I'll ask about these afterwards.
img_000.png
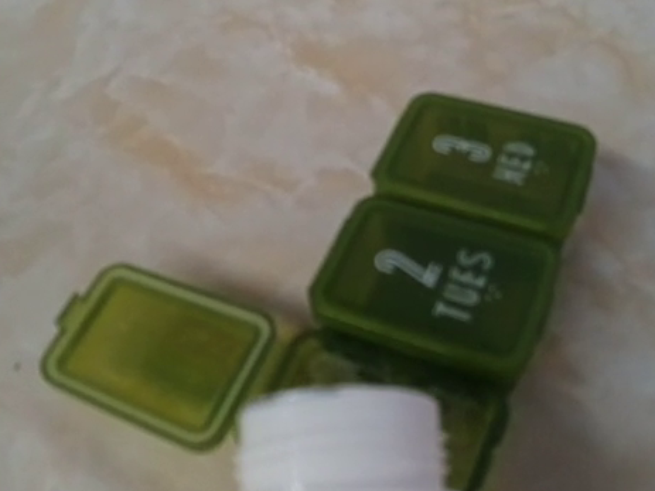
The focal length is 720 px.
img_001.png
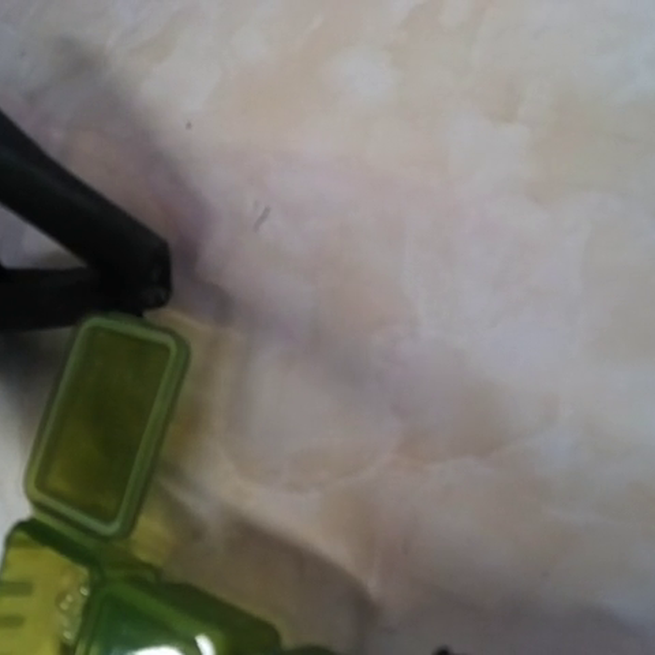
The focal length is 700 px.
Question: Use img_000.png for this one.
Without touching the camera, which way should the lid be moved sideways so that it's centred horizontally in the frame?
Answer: Left.

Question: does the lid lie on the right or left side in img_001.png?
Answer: Left.

